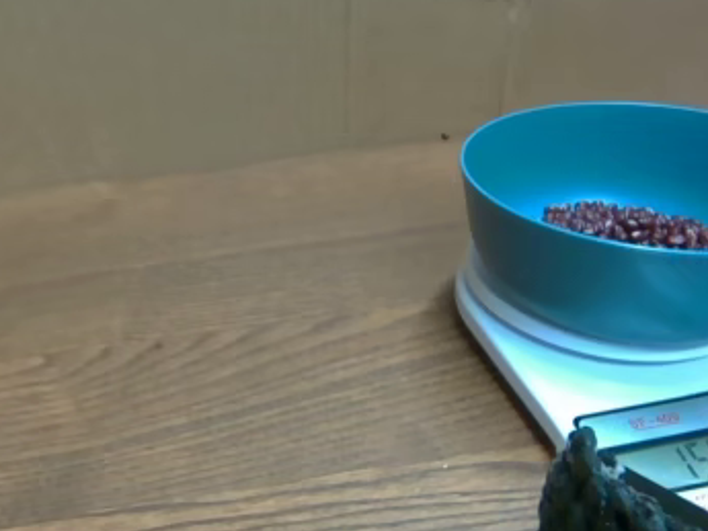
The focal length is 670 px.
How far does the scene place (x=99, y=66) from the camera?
53.6 centimetres

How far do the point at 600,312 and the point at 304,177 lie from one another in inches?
12.86

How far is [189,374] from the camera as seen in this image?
1.199 feet

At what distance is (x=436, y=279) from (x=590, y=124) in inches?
5.08

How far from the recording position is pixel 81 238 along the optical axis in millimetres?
496

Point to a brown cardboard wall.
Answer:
(193, 13)

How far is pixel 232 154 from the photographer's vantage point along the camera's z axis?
0.61 m

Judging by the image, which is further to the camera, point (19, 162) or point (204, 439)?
point (19, 162)

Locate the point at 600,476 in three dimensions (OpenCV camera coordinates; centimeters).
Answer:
(3.1, 2.7, 9.4)

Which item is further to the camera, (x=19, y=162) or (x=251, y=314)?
(x=19, y=162)

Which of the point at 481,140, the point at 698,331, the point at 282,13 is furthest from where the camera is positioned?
the point at 282,13

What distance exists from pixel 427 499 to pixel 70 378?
0.664 feet

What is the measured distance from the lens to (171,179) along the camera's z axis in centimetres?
58.7

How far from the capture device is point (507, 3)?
0.60 meters

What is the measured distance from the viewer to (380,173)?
586 mm

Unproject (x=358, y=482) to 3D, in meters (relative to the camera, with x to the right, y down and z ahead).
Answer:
(0.001, 0.097, 0.307)

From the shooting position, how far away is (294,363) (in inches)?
14.72
